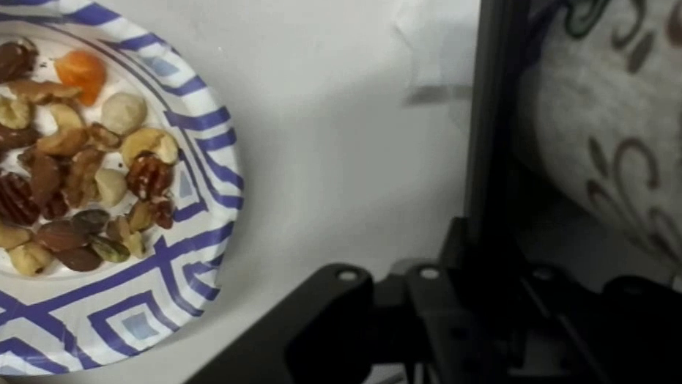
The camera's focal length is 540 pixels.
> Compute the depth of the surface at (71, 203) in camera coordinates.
8.4 in
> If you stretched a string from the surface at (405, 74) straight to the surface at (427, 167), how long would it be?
1.7 in
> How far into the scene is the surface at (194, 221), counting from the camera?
8.4 in
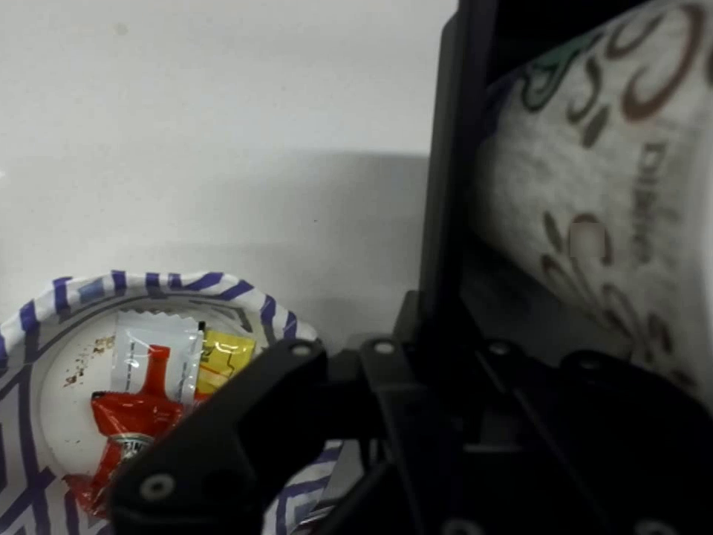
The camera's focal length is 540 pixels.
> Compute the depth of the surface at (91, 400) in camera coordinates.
8.7 in
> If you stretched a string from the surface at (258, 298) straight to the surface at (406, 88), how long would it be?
4.5 in
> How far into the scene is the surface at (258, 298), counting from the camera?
8.1 in
